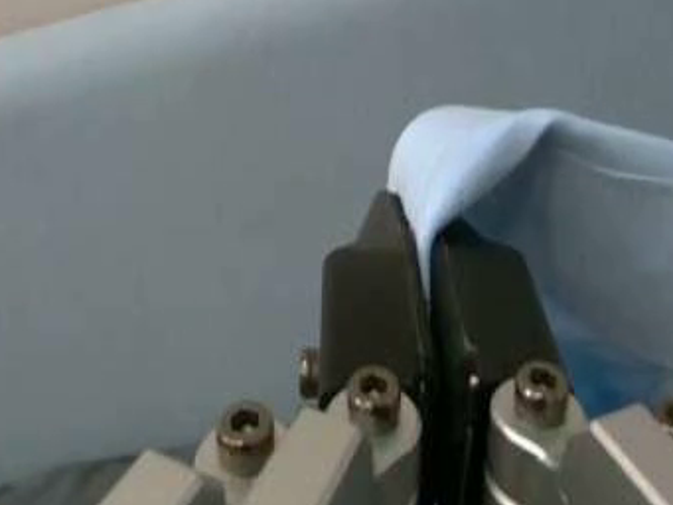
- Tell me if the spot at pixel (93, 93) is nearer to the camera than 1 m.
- Yes.
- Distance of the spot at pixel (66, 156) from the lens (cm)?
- About 64.9 cm.
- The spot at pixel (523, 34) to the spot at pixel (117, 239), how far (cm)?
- About 43.5 cm.
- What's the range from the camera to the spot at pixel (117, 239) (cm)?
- About 67.2 cm.
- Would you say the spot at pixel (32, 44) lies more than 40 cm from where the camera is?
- Yes.
